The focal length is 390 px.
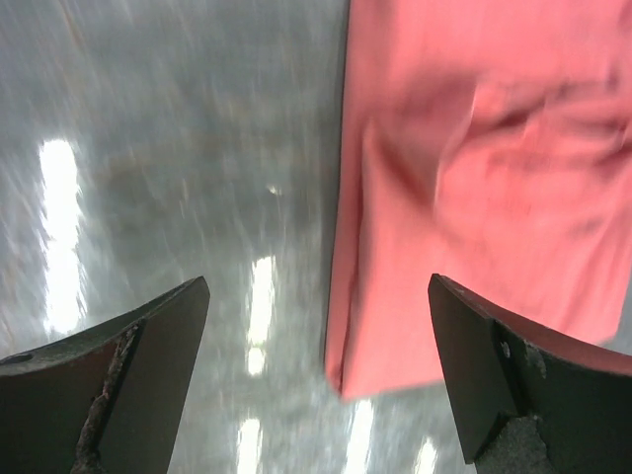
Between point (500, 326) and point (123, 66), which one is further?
point (123, 66)

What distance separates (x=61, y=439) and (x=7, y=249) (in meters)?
0.12

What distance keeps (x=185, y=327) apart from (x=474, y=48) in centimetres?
19.5

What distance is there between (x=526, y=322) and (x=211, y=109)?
148 mm

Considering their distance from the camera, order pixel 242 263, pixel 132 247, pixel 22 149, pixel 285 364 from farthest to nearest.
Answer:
pixel 285 364 > pixel 242 263 > pixel 132 247 > pixel 22 149

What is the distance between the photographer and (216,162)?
17.8cm

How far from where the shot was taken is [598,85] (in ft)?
0.80

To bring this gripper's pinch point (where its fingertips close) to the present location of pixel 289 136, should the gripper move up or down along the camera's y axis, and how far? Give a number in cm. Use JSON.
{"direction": "up", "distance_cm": 6.8}

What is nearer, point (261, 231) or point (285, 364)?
point (261, 231)

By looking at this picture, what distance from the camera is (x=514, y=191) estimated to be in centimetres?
21.1

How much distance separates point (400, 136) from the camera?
18.3cm

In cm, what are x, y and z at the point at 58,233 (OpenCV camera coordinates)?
(-11.0, -0.2, 16.0)

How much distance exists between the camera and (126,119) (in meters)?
0.16

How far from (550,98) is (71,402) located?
0.26 metres

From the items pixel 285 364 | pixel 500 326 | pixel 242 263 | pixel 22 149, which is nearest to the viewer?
pixel 500 326

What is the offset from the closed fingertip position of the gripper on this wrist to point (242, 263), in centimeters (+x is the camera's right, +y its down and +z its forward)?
(-3.8, -0.6, 4.5)

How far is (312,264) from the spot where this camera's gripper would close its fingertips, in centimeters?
6.1

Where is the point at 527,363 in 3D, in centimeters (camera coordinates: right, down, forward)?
(4.2, 2.6, 7.8)

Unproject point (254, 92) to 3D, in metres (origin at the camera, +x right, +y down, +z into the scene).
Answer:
(-0.031, -0.067, 0.177)

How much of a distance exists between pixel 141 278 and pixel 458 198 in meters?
0.16

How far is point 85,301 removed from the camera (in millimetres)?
170

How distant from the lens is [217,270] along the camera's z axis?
0.19 meters

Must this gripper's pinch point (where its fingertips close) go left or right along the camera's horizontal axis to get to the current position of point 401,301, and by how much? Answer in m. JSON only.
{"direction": "right", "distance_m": 0.043}

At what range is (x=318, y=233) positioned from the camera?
20.7cm

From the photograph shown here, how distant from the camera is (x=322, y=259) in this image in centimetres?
21.2

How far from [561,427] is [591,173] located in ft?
0.71

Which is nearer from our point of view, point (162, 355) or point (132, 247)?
point (162, 355)
